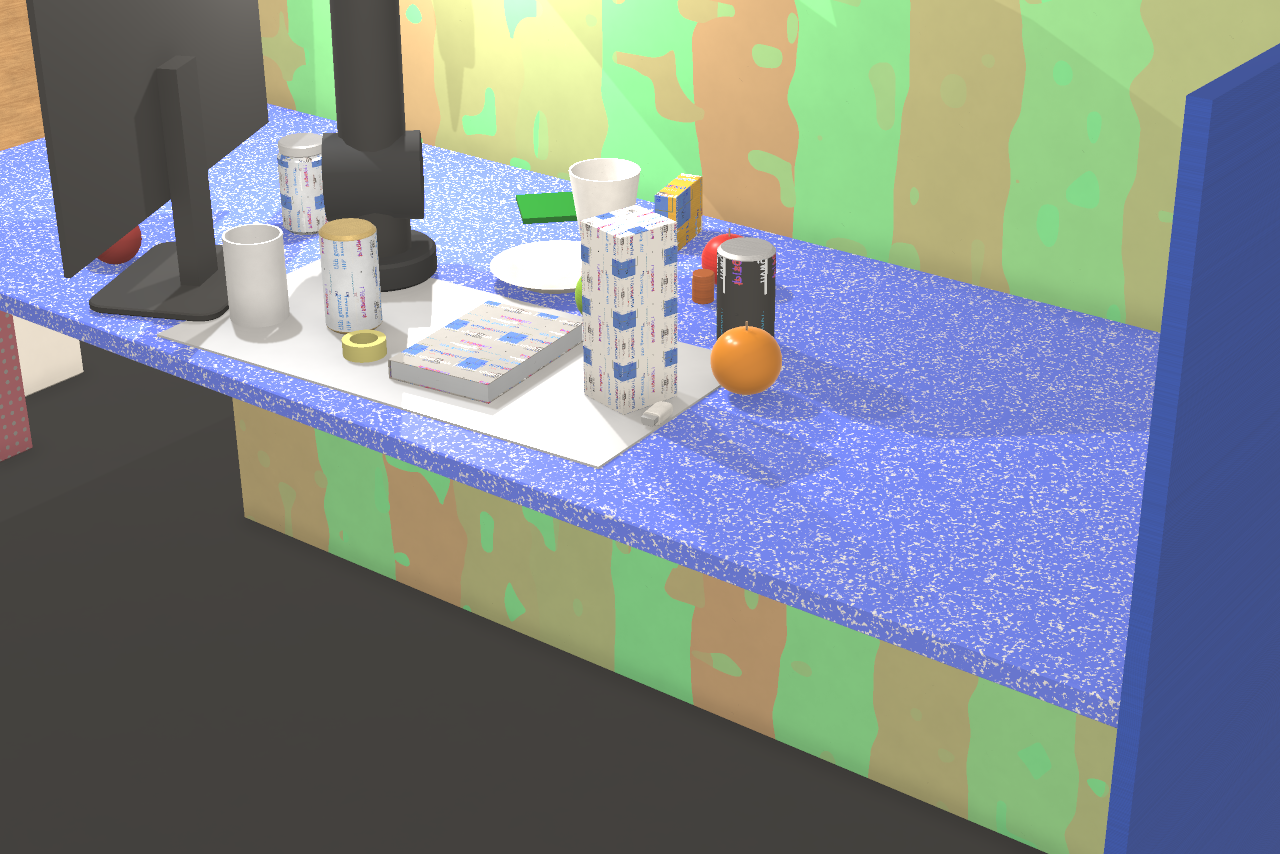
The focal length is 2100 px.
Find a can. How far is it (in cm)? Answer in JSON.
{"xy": [350, 275], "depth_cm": 239.5}
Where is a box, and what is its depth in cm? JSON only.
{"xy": [682, 206], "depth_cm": 265.4}
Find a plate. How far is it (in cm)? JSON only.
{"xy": [541, 266], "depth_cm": 260.8}
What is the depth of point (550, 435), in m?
2.190
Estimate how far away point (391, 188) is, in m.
2.504
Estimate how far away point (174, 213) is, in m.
2.508
